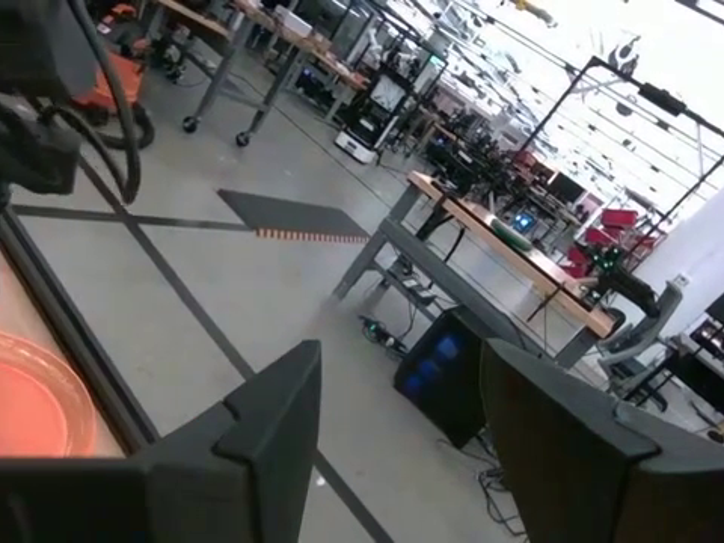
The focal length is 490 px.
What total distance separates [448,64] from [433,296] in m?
3.104

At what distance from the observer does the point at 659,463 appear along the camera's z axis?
0.056 m

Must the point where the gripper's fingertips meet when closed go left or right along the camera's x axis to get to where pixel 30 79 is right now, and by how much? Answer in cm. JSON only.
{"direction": "left", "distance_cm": 18.5}

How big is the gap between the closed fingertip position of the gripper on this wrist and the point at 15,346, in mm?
369

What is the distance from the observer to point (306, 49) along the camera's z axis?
3.627 meters

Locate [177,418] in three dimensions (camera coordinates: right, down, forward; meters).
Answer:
(-0.569, 0.452, 1.474)

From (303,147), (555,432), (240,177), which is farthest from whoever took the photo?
(303,147)

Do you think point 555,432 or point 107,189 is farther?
point 107,189

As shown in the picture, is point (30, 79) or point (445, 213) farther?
point (445, 213)

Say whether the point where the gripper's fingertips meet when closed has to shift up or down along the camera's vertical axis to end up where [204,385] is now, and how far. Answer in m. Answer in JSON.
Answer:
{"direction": "down", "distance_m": 0.372}

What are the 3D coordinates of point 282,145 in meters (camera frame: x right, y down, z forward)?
(-0.740, -1.171, 4.494)

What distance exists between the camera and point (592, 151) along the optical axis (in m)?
3.823

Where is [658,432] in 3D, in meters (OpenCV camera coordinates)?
(0.039, 0.021, 0.065)

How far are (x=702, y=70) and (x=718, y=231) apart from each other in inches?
62.93

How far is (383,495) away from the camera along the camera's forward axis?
1.776m

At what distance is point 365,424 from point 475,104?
3.656m

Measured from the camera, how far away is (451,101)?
485.0 centimetres

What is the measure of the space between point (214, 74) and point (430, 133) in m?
2.376

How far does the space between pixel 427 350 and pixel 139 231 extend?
144.1 centimetres

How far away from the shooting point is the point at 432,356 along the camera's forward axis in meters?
2.355

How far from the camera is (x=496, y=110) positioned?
4612mm

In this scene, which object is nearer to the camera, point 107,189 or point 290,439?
point 290,439

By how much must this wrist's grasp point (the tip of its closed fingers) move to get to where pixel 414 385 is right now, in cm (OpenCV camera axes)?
(24.9, 54.8, 231.3)

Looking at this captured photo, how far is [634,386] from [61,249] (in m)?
3.010

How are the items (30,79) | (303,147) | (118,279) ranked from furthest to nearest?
(303,147) → (118,279) → (30,79)

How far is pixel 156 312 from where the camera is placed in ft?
5.863

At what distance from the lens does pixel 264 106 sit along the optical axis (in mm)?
3791
